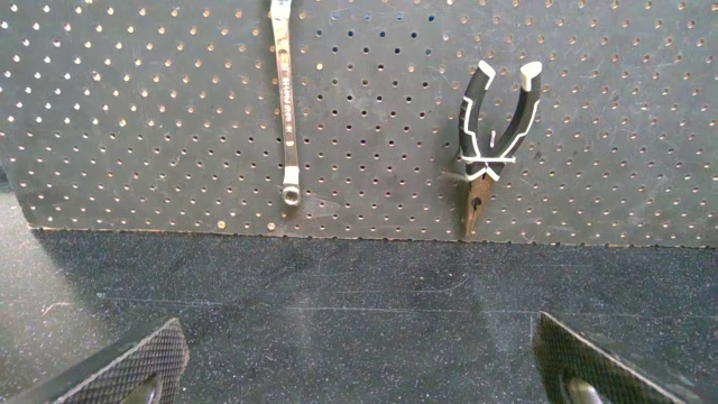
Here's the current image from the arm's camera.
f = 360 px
The gripper needs to line up with the pegboard seen at column 628, row 112; what side-to-side move does that take? Answer in cm. Use a full sentence.
The lateral move that lines the hand up with the pegboard seen at column 628, row 112 is 22.8cm right.
The gripper needs to line up with the wrench seen at column 285, row 101; what side-to-side move does that take? Answer in cm. Use a full sentence.
The lateral move that lines the hand up with the wrench seen at column 285, row 101 is 7.1cm left.
Which way in the onboard image, up or down, gets the tool pointing at the wrench seen at column 285, row 101? Use a full sentence.
For the fingers to point right at the wrench seen at column 285, row 101, the wrist-cam view says move up.
